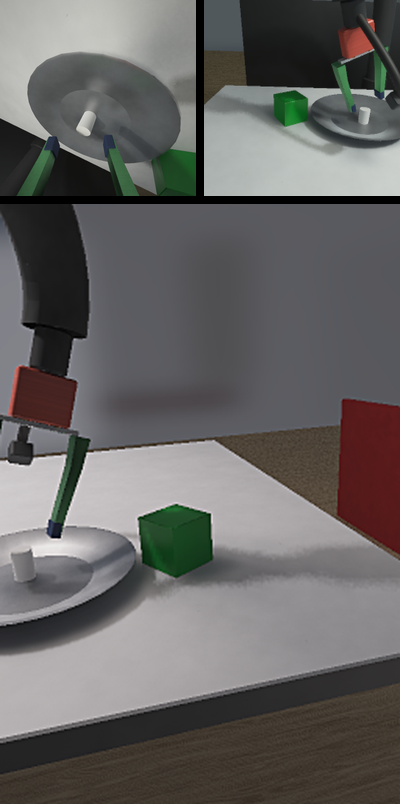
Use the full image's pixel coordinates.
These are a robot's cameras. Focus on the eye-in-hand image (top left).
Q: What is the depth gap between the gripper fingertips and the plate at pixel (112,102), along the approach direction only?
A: 3.5 cm.
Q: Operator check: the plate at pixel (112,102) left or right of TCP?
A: Right.
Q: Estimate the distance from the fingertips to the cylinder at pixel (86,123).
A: 2.5 cm.
